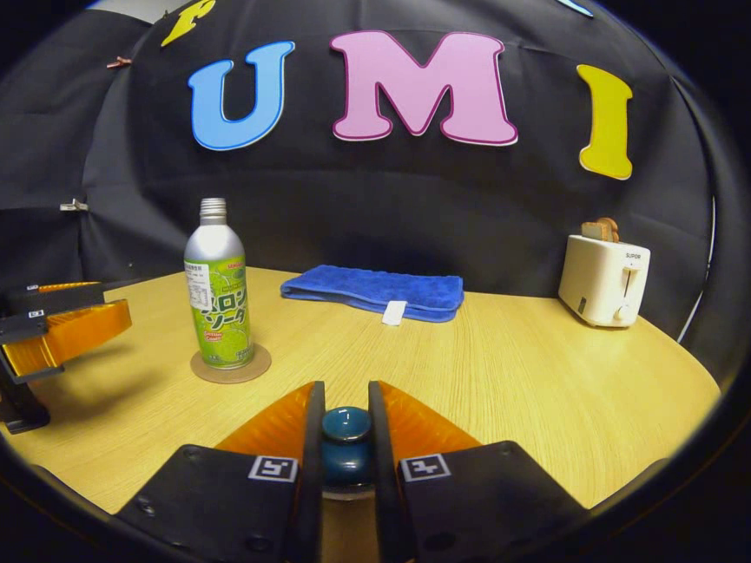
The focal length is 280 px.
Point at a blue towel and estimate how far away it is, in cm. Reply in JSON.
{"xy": [360, 288], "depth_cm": 56.3}
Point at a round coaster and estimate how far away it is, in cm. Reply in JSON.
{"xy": [252, 370], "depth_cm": 27.8}
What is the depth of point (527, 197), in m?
0.47
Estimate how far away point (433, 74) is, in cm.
40.5
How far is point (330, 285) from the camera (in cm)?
57.4
